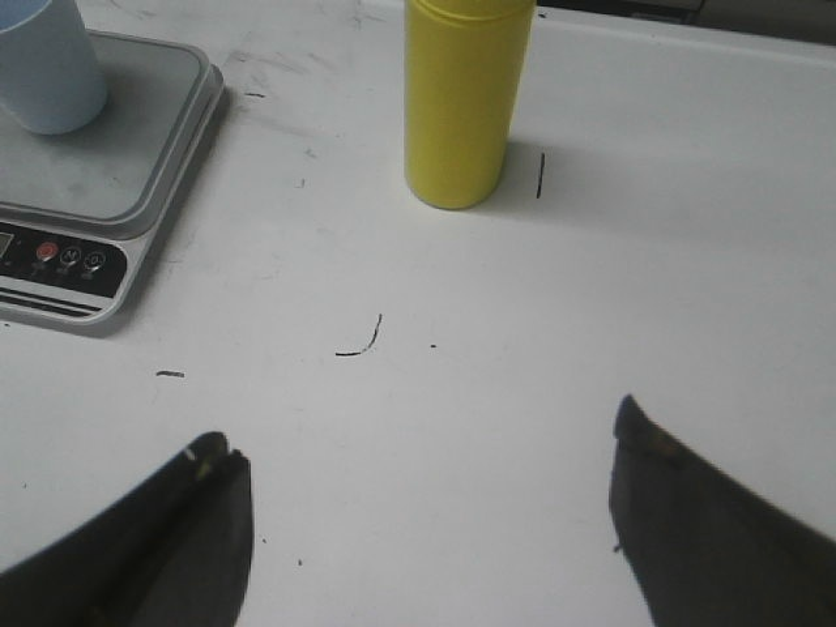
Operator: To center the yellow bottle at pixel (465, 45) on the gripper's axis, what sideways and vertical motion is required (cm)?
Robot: right by 1.9, then up by 7.6
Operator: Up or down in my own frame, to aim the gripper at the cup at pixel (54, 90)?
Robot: up
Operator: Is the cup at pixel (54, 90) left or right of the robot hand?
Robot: left
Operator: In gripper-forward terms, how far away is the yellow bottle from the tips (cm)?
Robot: 22.4
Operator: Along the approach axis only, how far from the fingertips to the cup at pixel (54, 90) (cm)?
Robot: 27.4
